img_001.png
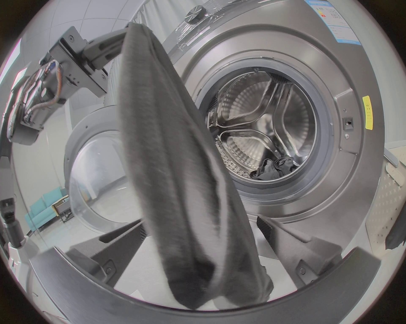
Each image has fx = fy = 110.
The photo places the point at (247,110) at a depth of 45 cm.
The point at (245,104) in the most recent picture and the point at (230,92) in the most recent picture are 11 cm apart.
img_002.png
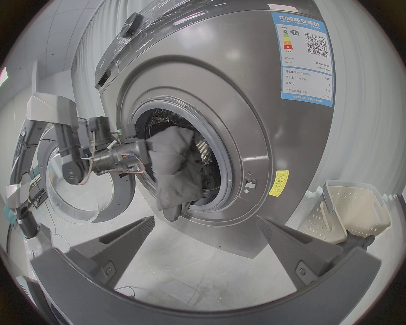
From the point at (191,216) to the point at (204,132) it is 31 cm.
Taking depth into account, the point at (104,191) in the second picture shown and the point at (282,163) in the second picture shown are 54 cm apart.
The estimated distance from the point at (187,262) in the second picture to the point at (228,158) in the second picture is 55 cm.
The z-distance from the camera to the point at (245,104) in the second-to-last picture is 45 cm.
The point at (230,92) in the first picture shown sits 48 cm from the camera.
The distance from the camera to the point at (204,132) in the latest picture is 17 cm.
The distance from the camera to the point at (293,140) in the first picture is 37 cm.
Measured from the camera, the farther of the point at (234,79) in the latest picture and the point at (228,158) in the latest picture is the point at (228,158) in the latest picture.
